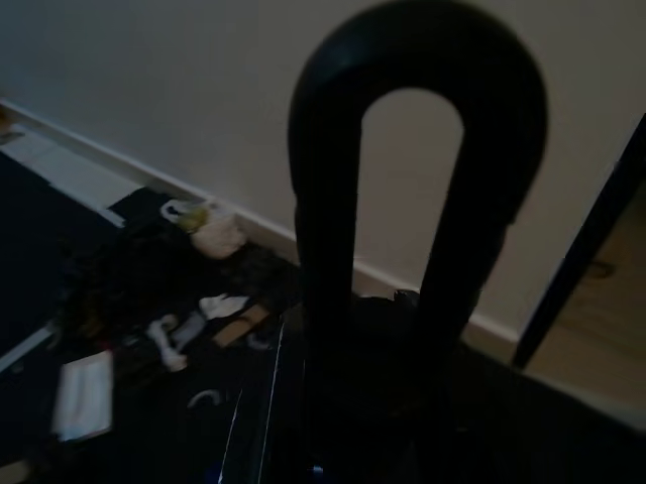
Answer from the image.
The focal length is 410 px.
Operator: What distance separates the spot at pixel (581, 215) from the camera? Report lengths in centimeters. Number only.
Robot: 56.8
Operator: How far is the spot at pixel (127, 358) from me, looking through this camera? Report lengths in centimeters. Number only.
Robot: 83.2
Operator: What is the direct line distance between the spot at pixel (630, 122) and the spot at pixel (545, 387)? Report lengths in centimeters. Number only.
Robot: 51.4
